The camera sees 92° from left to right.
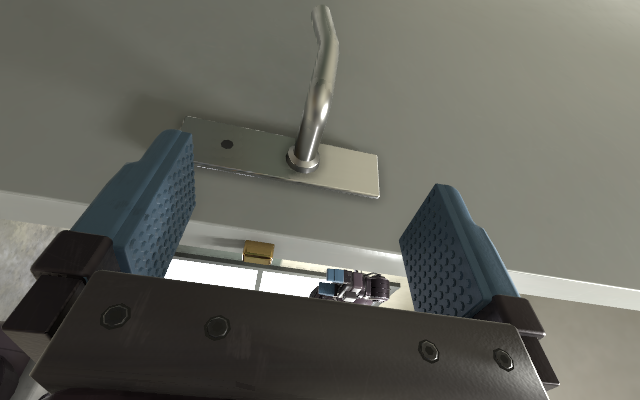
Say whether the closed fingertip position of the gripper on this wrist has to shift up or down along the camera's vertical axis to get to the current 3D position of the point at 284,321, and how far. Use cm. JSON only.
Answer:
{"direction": "down", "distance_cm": 2.7}

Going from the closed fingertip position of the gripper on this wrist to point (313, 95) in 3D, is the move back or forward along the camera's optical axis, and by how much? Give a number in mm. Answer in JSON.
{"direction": "forward", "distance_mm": 53}

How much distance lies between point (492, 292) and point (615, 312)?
1892mm

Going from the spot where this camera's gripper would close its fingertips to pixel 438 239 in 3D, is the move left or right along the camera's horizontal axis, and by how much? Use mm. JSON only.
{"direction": "right", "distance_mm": 48}

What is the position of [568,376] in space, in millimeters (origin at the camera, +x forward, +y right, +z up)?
(1549, 1240, -881)

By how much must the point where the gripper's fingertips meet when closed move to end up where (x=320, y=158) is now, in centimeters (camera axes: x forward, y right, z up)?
(10.3, 0.4, 2.9)

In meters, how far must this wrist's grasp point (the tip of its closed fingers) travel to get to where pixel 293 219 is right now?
0.078

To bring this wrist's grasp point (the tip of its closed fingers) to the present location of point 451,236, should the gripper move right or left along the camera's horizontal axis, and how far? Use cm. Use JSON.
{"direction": "right", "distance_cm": 5.0}

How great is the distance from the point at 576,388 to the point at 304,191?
79.30 inches

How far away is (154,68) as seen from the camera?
25.2 cm

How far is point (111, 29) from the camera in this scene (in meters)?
0.266

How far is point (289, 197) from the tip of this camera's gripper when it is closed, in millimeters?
86

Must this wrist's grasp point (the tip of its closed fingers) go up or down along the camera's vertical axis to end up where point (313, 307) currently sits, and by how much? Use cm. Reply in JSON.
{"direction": "down", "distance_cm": 2.5}

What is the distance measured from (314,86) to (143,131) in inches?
4.94

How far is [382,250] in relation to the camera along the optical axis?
0.688 ft

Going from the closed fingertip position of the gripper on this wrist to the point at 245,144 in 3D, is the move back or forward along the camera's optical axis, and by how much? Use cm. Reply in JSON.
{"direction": "forward", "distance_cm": 9.4}

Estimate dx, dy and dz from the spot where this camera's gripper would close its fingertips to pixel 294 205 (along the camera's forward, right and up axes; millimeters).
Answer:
(81, -14, -6)

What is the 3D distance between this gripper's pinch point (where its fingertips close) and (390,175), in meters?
0.132

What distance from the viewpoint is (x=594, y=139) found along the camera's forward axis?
0.349m

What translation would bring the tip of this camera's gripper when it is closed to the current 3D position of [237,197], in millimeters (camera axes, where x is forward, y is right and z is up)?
(75, -51, -1)
